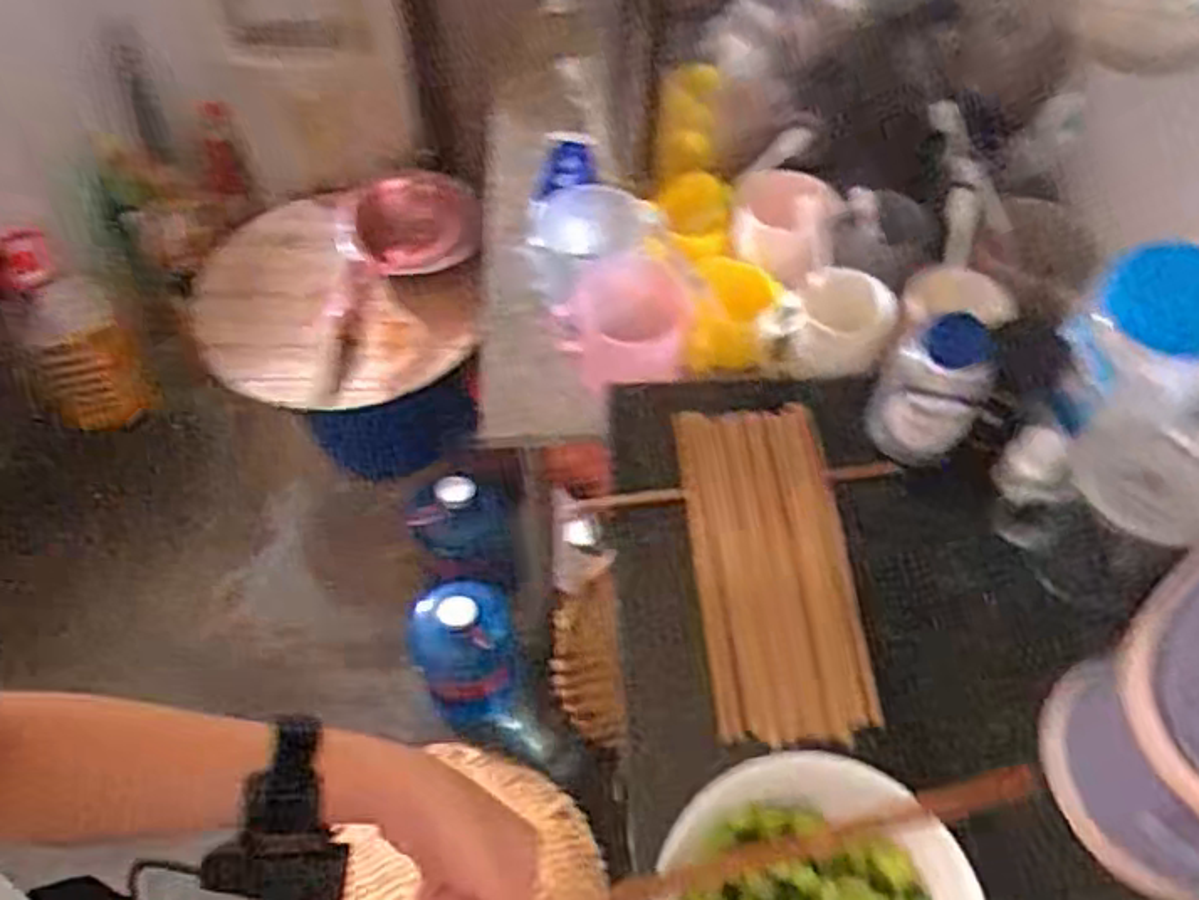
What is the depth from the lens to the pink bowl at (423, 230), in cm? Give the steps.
Opposite edges: (350, 223), (481, 223)
Real span across the line of sight ≈ 19.3 cm
Span in pixels = 481 - 350 = 131 px
Focal length ≈ 970 px
Depth = focal length · real span / span in pixels = 970 · 19.3 / 131 = 142.9 cm
